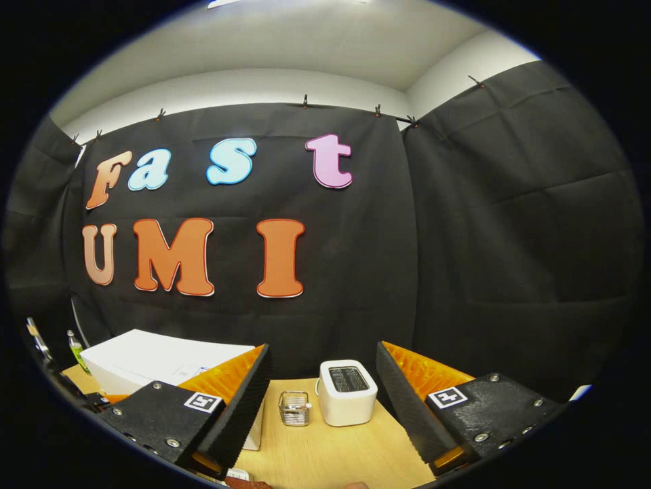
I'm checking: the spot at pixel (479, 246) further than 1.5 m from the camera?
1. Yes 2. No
2.
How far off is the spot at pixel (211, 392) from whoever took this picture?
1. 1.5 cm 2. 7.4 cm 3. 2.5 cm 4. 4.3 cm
2.
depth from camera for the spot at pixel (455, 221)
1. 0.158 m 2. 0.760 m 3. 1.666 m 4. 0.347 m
2.
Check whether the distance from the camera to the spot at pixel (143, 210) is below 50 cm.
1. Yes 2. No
2.
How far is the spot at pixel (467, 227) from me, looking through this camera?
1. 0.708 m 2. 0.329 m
1.
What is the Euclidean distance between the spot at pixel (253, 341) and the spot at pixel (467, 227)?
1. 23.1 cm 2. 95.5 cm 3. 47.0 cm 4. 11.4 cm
2.
